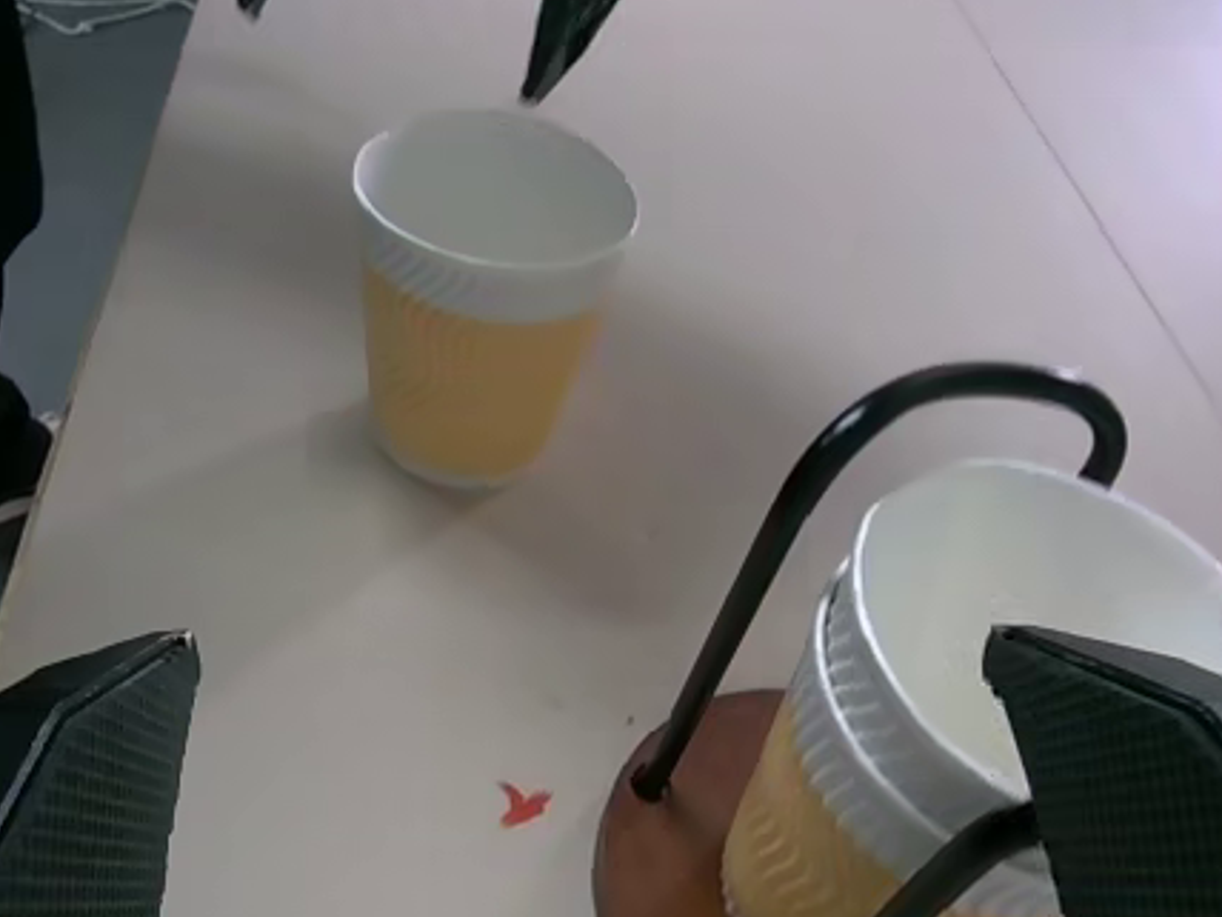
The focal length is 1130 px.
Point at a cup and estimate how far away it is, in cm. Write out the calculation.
Position in the image: (498, 218)
Opposite edges: (488, 109), (515, 473)
Size in pixels = sqrt((515 - 488)^2 + (473 - 109)^2) = 365 px
True size ≈ 10.0 cm
Distance = focal length * true size / size in pixels = 1130 * 10.0 / 365 = 31.0 cm
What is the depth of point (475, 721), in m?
0.284
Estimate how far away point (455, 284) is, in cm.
26.9
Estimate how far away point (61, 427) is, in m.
0.327
